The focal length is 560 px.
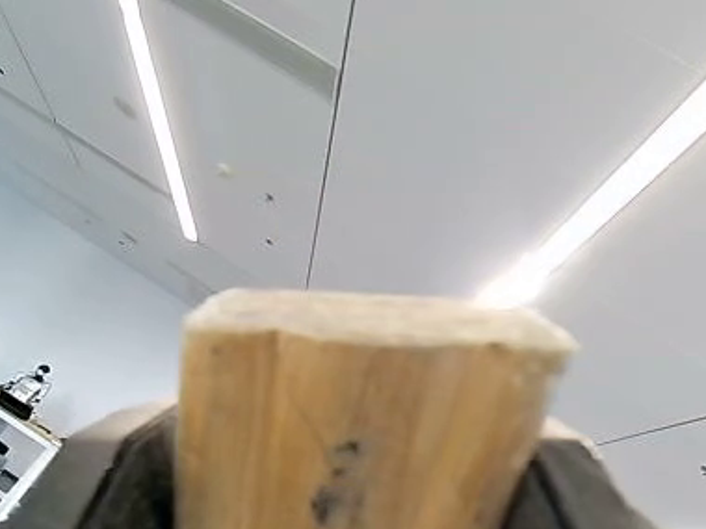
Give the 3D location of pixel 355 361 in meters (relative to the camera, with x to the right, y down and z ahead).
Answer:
(0.000, 0.011, 0.064)

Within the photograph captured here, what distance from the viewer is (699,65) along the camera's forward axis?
1.643m

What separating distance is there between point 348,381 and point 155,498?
30 millimetres

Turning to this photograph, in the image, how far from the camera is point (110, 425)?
0.074m

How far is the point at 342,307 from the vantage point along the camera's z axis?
0.075 meters

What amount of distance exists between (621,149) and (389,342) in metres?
2.049

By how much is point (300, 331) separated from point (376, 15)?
2.090m

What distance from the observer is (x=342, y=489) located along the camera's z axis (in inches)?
2.59

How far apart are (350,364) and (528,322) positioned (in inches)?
0.92

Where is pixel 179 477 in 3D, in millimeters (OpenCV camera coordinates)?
(-23, 28, 69)

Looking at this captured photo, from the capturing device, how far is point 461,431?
66 mm

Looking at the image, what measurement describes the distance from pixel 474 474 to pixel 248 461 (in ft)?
0.092

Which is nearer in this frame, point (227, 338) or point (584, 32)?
point (227, 338)

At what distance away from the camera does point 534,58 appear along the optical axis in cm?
183.6

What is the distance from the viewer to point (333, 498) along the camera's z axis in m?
0.066

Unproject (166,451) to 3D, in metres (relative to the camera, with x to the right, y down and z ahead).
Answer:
(-0.025, 0.025, 0.072)

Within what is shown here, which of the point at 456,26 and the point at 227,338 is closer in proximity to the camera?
the point at 227,338

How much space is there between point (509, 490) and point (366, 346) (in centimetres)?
2.7

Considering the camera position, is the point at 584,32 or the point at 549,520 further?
the point at 584,32

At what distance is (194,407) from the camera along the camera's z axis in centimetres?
6.6

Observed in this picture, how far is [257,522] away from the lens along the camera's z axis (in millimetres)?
66
